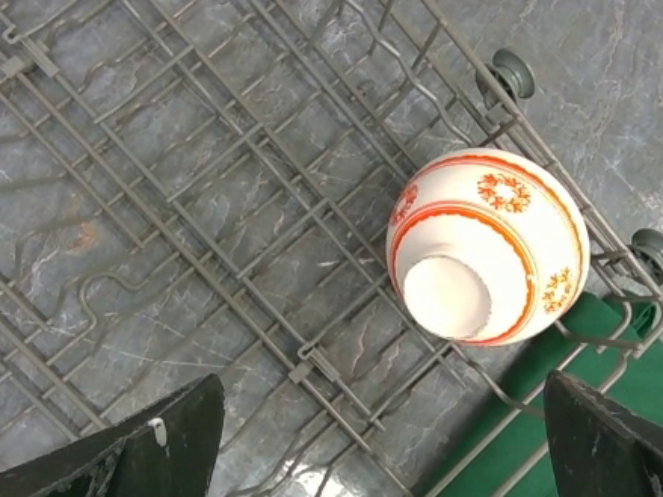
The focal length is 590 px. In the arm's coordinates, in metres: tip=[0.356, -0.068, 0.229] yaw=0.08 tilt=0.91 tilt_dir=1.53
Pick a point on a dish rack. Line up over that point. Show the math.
Dish rack: at (160, 147)
Going straight down, the gripper lands at: (334, 353)
Error right in the picture ≈ -0.102 m
Error up in the picture ≈ 0.123 m
Picture right, in the arm's axes = (cos(yaw), sin(yaw)) = (cos(0.08), sin(0.08)) = (0.997, 0.080)
Picture up, in the arm's axes = (-sin(yaw), cos(yaw)) = (-0.080, 0.997)
Move = error right · picture right + error up · picture up = -0.102 · (0.997, 0.080) + 0.123 · (-0.080, 0.997) = (-0.112, 0.114) m
Target = tip + move = (0.356, -0.068) + (-0.112, 0.114) = (0.244, 0.046) m
Distance to move = √((-0.112)² + 0.114²) = 0.160 m
Lined up to begin with (within 0.02 m)? 0.160 ≥ 0.02, so no
